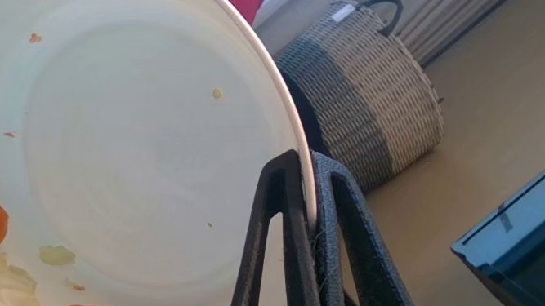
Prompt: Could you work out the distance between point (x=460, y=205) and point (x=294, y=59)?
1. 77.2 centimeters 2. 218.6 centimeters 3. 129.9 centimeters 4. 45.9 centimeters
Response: 4

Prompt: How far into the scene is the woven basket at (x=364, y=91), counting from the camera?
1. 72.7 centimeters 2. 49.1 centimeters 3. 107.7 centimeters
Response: 3

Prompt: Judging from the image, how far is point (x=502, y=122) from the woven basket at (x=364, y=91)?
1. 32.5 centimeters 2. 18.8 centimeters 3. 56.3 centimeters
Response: 1

